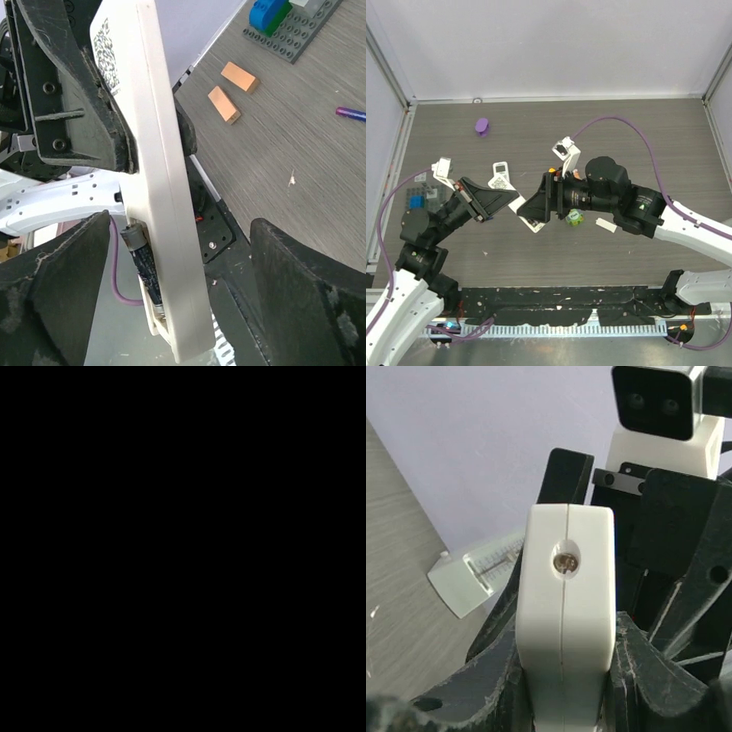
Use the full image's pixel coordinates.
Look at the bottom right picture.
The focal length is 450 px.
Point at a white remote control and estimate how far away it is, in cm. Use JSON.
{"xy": [566, 610], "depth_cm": 8.8}
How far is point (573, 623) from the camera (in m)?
0.09
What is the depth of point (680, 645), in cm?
19.3
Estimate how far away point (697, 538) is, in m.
0.22
